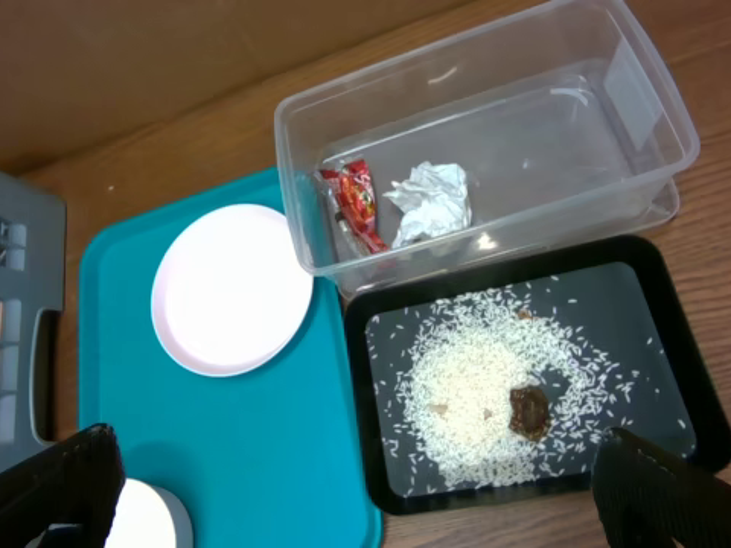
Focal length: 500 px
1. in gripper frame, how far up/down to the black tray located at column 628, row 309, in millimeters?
For the arm to point straight at the black tray located at column 628, row 309, its up/down shift in the tool frame is 132 mm down.
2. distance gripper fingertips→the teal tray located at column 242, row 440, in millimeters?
Right now, the teal tray located at column 242, row 440 is 419 mm from the gripper tips.
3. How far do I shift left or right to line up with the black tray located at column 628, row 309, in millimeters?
The TCP must translate sideways to align with the black tray located at column 628, row 309, by 230 mm right.
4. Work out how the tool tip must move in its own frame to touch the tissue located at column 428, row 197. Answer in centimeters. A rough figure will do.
In the end effector's own frame, reaching the tissue located at column 428, row 197 takes a move of 6 cm right, 5 cm down and 37 cm forward.
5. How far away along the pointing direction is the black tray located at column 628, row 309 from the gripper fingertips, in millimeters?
The approach depth from the fingertips to the black tray located at column 628, row 309 is about 298 mm.
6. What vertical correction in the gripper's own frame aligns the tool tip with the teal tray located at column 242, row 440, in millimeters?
For the arm to point straight at the teal tray located at column 242, row 440, its up/down shift in the tool frame is 277 mm down.
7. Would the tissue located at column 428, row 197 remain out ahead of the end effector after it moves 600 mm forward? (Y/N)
N
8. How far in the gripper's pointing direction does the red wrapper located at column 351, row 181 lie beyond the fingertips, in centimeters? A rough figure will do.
Ignoring sideways offset, the red wrapper located at column 351, row 181 is ahead of the fingertips along the tool axis by 43 cm.
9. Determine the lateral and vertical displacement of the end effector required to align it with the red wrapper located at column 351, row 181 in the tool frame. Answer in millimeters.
The alignment correction needed for the red wrapper located at column 351, row 181 in gripper coordinates is 7 mm left and 57 mm down.
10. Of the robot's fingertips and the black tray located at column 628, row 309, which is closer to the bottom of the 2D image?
The robot's fingertips are closer to the bottom edge than the black tray located at column 628, row 309.
